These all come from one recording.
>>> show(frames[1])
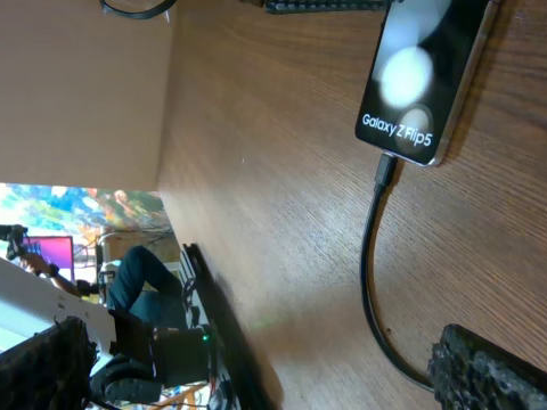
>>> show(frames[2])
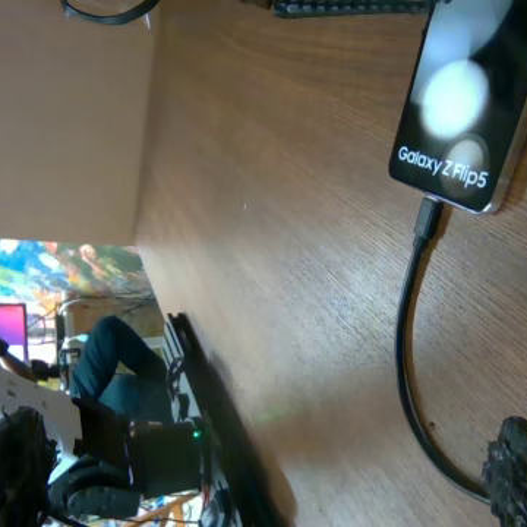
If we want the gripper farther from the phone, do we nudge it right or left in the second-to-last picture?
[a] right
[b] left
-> [b]
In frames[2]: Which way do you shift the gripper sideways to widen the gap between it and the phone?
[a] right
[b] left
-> [b]
